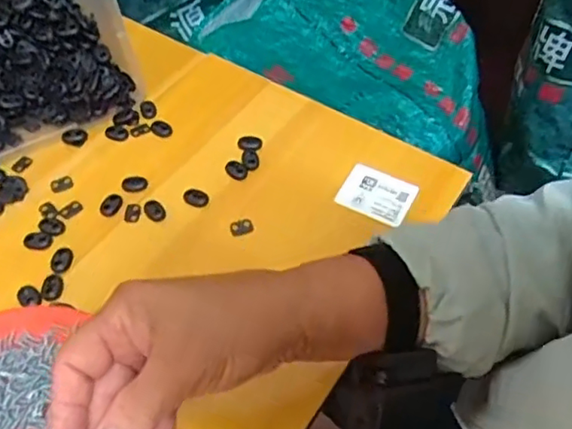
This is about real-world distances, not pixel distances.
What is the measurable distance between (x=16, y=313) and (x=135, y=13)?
0.606 meters

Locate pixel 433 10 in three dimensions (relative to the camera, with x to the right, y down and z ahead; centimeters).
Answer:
(23.9, -33.2, 95.4)

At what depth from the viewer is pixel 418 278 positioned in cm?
31.2

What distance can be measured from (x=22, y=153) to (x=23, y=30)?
0.390 ft

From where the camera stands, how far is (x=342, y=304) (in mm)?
299

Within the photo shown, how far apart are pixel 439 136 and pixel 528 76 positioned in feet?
0.497

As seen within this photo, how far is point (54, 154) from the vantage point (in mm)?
525

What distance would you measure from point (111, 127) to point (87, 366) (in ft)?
1.049

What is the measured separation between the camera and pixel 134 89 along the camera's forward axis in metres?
0.552

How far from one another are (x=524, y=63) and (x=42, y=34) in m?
0.665

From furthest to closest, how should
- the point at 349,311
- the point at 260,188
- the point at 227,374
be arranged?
the point at 260,188 → the point at 349,311 → the point at 227,374

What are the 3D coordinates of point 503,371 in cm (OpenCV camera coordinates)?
(12.9, 9.3, 34.7)

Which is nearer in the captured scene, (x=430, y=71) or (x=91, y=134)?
(x=91, y=134)

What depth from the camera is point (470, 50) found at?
92.3 cm

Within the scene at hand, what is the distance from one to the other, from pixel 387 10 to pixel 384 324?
799 millimetres

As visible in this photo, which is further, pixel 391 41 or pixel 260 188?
pixel 391 41

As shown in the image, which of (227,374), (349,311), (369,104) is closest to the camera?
(227,374)

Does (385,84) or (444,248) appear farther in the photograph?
(385,84)

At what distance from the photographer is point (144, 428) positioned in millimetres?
272

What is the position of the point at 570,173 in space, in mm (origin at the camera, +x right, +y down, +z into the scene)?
(433, -62, 892)

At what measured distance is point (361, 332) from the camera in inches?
11.96

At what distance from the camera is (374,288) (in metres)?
0.307

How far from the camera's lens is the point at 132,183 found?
0.504 metres
